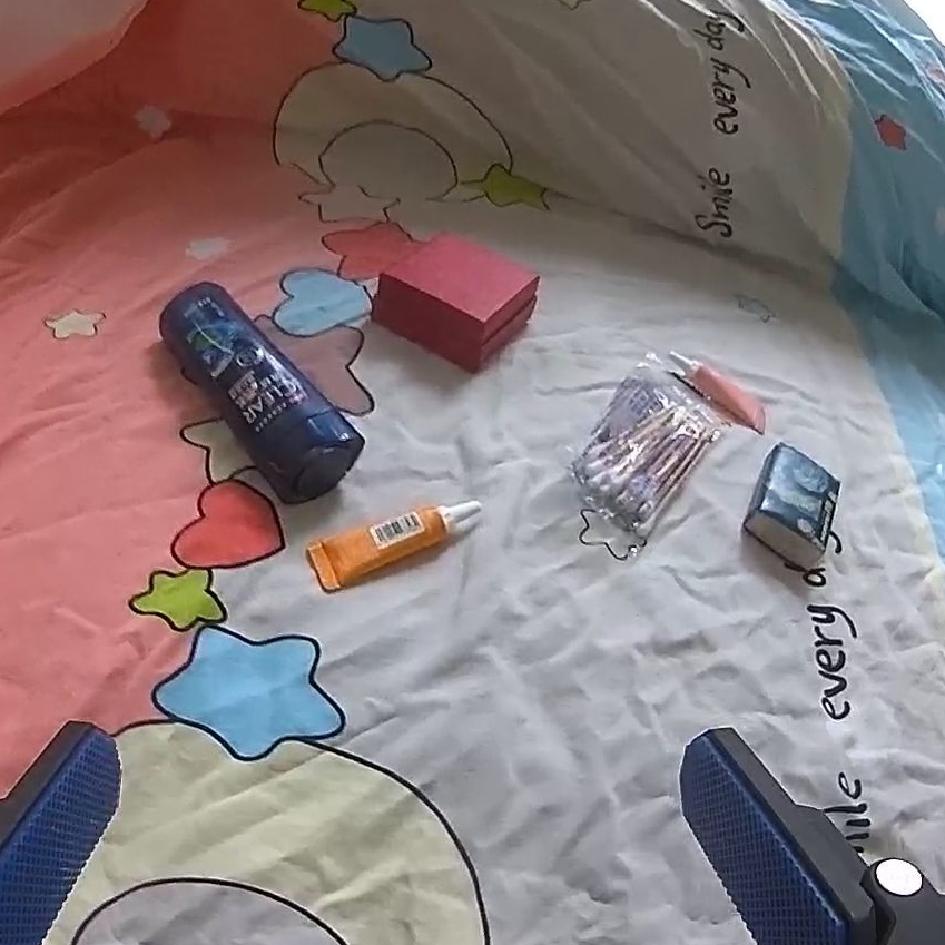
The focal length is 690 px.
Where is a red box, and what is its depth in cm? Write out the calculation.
Position in the image: (453, 298)
Endpoints: (390, 266), (519, 330)
Span in the image = sqrt((519 - 390)^2 + (330 - 266)^2) = 144 px
Physical span: about 7.3 cm
Distance from the camera = focal length * physical span / span in the image = 690 * 7.3 / 144 = 35.0 cm
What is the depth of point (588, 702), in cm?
24.1
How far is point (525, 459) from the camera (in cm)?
30.2
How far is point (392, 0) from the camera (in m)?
0.38
